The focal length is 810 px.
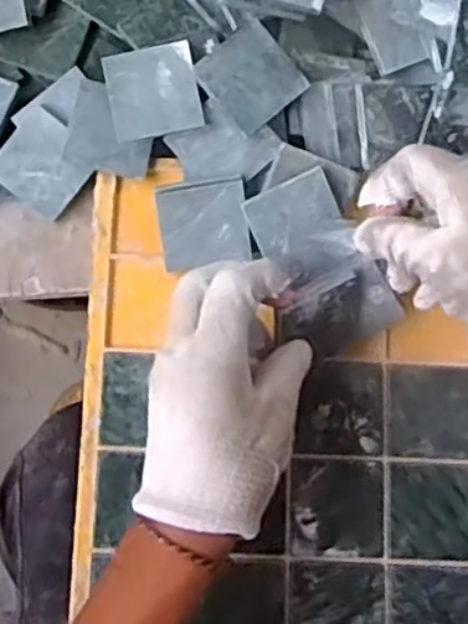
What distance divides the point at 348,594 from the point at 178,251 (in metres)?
0.203

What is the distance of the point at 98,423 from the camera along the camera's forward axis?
453 mm

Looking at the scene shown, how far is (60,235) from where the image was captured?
0.471m

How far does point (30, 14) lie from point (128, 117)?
0.089 meters

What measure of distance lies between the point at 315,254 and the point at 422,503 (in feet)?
0.480

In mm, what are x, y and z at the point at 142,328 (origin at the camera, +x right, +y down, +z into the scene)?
(-53, 9, 469)

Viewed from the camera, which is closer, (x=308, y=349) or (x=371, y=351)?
(x=308, y=349)

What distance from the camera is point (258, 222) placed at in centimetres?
44.4

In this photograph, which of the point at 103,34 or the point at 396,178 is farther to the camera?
the point at 103,34

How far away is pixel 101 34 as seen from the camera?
466mm

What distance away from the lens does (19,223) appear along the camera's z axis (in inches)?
18.63

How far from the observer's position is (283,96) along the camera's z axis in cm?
44.0

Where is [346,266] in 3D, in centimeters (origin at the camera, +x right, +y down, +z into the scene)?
(5.8, -2.4, 42.0)

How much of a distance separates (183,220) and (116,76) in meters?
0.089

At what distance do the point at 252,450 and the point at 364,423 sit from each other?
0.111 meters

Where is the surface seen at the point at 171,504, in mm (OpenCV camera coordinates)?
(-27, 82, 360)

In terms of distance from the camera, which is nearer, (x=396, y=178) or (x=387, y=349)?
(x=396, y=178)

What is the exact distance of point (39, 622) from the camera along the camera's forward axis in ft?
1.516

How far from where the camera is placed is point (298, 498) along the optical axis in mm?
451

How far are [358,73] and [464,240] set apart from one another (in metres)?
0.151

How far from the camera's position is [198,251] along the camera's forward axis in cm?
45.9
